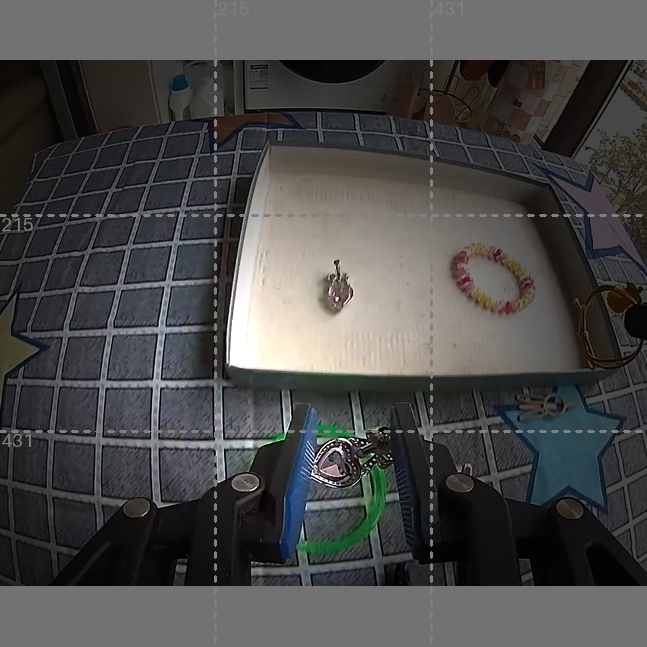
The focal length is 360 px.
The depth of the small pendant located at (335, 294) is 25.0cm.
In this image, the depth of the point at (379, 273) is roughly 26.6cm.
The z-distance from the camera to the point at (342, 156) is 30.0cm.
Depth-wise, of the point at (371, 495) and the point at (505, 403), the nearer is the point at (371, 495).
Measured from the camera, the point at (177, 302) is 24.6cm away.
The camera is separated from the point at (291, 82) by 114.2cm.
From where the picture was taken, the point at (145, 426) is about 20.3cm away.
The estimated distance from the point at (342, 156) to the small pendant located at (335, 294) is 13.9cm.
